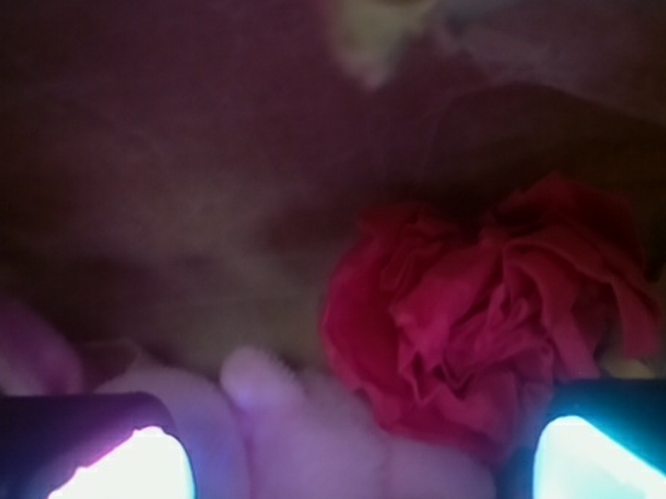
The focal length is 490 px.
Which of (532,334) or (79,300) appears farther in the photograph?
(79,300)

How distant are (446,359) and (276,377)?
3.4 centimetres

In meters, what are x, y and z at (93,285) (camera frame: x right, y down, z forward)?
(-0.057, 0.009, 0.115)

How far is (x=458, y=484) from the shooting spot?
0.091m

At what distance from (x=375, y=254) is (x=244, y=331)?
0.043 m

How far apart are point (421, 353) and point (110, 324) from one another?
0.077 m

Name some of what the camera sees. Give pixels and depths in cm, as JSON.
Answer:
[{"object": "red paper", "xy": [489, 316], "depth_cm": 7.6}, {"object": "pink plush bunny", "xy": [325, 471], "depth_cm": 8.9}]

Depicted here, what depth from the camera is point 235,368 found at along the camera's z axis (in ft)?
0.311

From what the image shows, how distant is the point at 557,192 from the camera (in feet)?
0.287

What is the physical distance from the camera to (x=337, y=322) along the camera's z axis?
88 millimetres

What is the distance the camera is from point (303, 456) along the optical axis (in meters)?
0.089

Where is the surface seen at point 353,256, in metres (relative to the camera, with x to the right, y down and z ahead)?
(0.004, 0.001, 0.090)

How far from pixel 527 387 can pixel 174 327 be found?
0.079 m

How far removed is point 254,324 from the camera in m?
0.115

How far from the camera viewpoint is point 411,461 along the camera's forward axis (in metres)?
0.092

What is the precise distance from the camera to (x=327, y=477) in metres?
0.089
